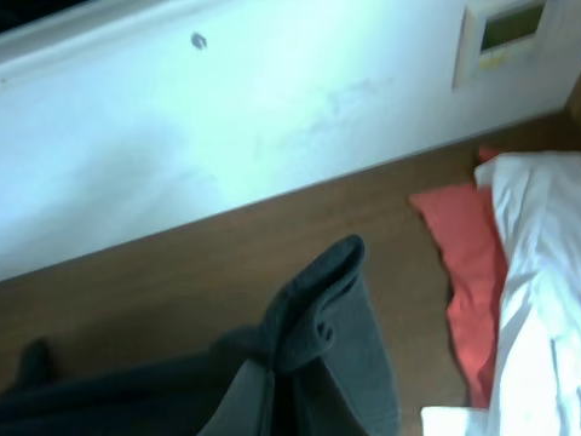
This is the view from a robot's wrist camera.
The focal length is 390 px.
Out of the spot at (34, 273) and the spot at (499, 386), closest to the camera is the spot at (499, 386).
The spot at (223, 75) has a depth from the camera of 0.52 m.
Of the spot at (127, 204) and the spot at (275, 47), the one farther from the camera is the spot at (127, 204).
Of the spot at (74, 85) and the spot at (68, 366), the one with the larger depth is the spot at (68, 366).
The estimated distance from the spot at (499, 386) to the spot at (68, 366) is 0.65 m.
